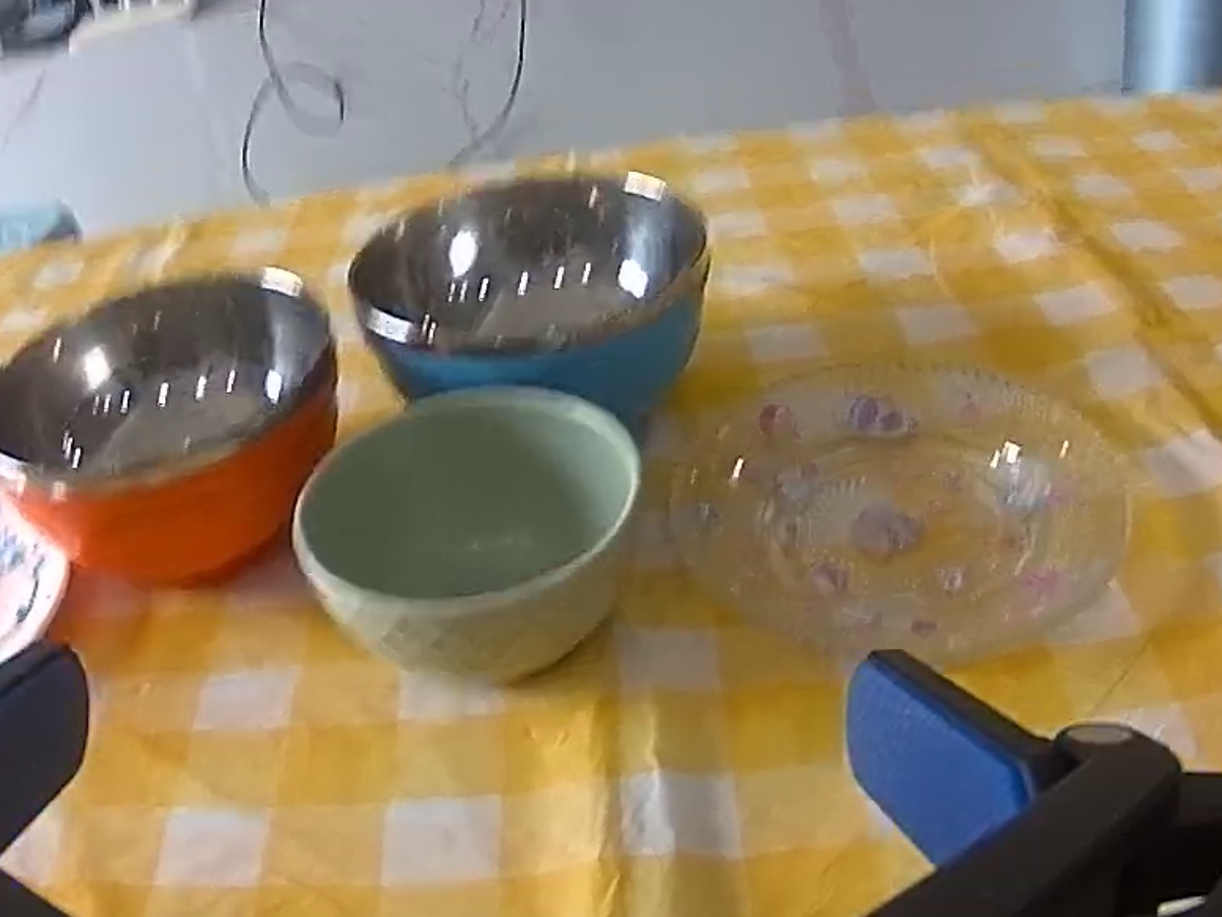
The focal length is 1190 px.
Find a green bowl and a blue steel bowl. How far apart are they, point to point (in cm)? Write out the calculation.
Green bowl: pixel (468, 531), depth ≈ 36.3 cm
Blue steel bowl: pixel (531, 295), depth ≈ 43.3 cm
Offset across the image ≈ 8.1 cm
Depth offset = 43.3 − 36.3 = 7.0 cm
Straight-line distance = √(offset across the image² + depth offset²) = √(8.1² + 7.0²) = 10.7 cm
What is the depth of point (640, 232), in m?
0.426
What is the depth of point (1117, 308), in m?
0.433
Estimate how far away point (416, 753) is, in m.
0.312
